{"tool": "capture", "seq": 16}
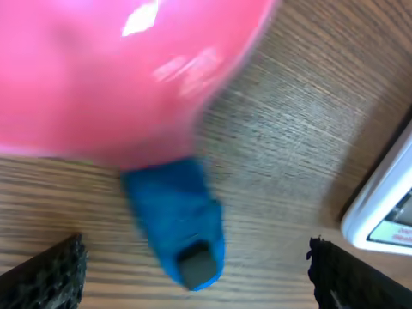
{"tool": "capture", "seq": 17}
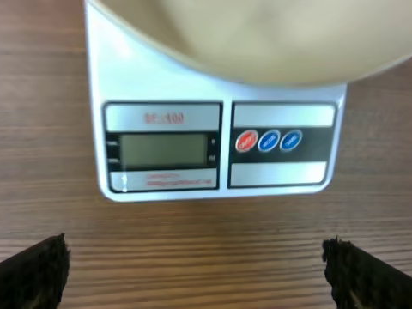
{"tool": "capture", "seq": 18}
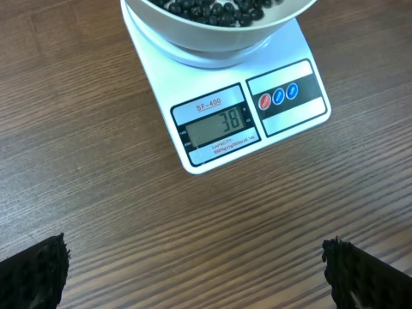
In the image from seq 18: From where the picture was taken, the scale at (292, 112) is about 257 mm away.
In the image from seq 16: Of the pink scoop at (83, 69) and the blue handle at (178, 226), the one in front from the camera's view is the pink scoop.
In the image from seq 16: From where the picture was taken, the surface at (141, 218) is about 95 mm away.
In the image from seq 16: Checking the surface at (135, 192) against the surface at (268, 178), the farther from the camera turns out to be the surface at (268, 178).
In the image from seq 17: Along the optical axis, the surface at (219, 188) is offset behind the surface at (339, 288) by 85 mm.
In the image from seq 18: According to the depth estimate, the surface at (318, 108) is 261 mm from the camera.
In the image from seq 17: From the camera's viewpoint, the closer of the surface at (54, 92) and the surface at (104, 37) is the surface at (104, 37).
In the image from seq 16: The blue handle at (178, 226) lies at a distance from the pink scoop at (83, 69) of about 57 mm.
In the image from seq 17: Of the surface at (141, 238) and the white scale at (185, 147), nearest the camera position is the white scale at (185, 147).
